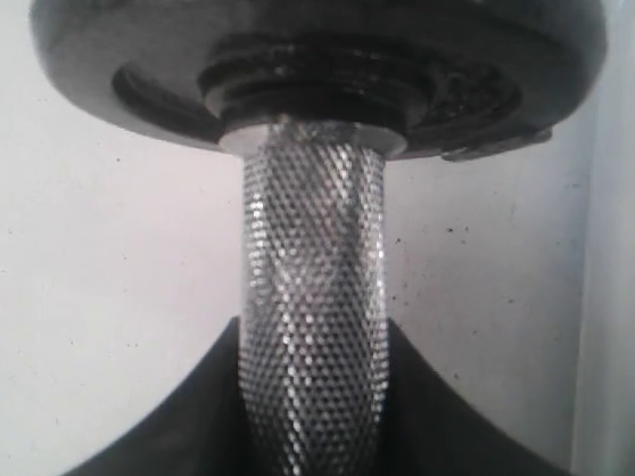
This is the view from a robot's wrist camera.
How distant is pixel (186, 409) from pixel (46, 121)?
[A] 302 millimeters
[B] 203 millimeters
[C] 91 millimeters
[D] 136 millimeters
B
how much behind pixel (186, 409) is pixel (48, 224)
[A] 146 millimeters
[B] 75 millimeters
A
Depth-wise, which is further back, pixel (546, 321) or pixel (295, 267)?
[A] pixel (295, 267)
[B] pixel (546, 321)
B
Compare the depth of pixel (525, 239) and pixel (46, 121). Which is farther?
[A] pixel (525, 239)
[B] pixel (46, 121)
B
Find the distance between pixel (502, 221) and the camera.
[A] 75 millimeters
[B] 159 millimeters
B
